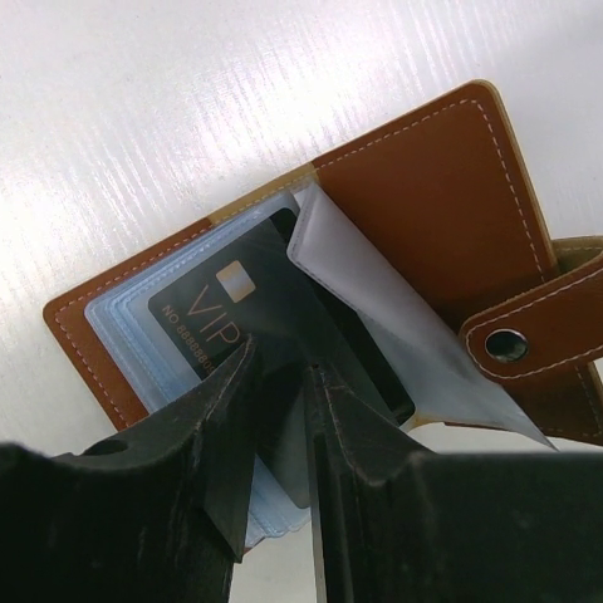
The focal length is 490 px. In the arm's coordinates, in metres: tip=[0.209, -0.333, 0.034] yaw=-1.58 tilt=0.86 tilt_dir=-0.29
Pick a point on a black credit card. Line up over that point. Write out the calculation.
Black credit card: pixel (248, 289)
Spot straight below the gripper: (273, 367)
Offset right in the image ≈ -0.008 m
Offset up in the image ≈ 0.025 m
Image right, in the arm's axes = (cos(yaw), sin(yaw)) = (cos(-1.58), sin(-1.58)) = (-0.009, -1.000)
Image up, in the arm's axes = (-sin(yaw), cos(yaw)) = (1.000, -0.009)
Move = offset right × image right + offset up × image up = -0.008 × (-0.009, -1.000) + 0.025 × (1.000, -0.009) = (0.025, 0.008) m
New position = tip + move = (0.209, -0.333) + (0.025, 0.008) = (0.234, -0.325) m
Length of the move = √(0.025² + 0.008²) = 0.026 m
Lined up before moving (within 0.02 m)? 0.026 ≥ 0.02, so no
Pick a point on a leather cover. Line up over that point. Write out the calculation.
Leather cover: pixel (435, 187)
Spot straight below the gripper: (273, 367)
Offset right in the image ≈ 0.034 m
Offset up in the image ≈ 0.051 m
Image right, in the arm's axes = (cos(yaw), sin(yaw)) = (cos(-1.58), sin(-1.58)) = (-0.009, -1.000)
Image up, in the arm's axes = (-sin(yaw), cos(yaw)) = (1.000, -0.009)
Move = offset right × image right + offset up × image up = 0.034 × (-0.009, -1.000) + 0.051 × (1.000, -0.009) = (0.051, -0.034) m
New position = tip + move = (0.209, -0.333) + (0.051, -0.034) = (0.260, -0.367) m
Length of the move = √(0.051² + (-0.034)²) = 0.061 m
Lined up before moving (within 0.02 m)? 0.061 ≥ 0.02, so no
